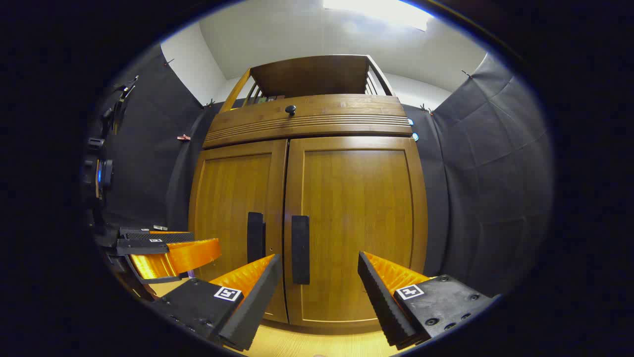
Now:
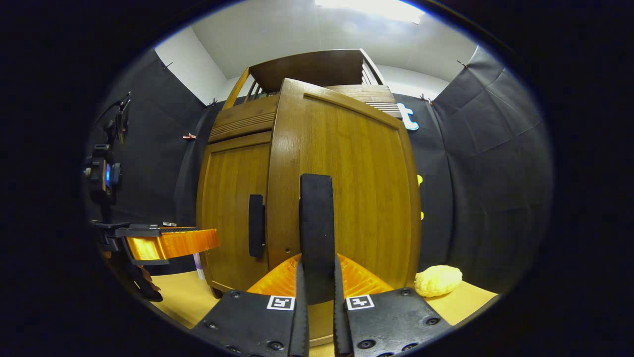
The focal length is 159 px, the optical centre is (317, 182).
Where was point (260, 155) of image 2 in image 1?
[259, 166]
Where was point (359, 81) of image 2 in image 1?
[363, 89]
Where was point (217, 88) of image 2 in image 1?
[216, 88]
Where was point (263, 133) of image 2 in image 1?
[263, 142]
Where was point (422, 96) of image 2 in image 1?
[422, 106]
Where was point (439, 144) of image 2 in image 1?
[437, 155]
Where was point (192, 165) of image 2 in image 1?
[186, 168]
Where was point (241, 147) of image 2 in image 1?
[239, 156]
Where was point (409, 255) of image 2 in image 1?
hidden
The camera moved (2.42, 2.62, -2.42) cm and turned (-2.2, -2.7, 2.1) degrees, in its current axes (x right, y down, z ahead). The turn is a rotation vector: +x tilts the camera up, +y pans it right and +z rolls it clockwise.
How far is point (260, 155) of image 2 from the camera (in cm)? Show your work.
Same point in image 1: (259, 166)
Lens distortion: small
With the camera's turn undone = (259, 166) rotated by (2.2, 2.7, -2.1) degrees = (266, 162)
Parallax in y = 162 - 155 = 7 px, too small to triangulate
Depth by eye: about 36.1 cm
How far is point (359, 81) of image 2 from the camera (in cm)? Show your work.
Same point in image 1: (363, 89)
Lens distortion: too large to triangulate
Depth by eye: about 70.1 cm
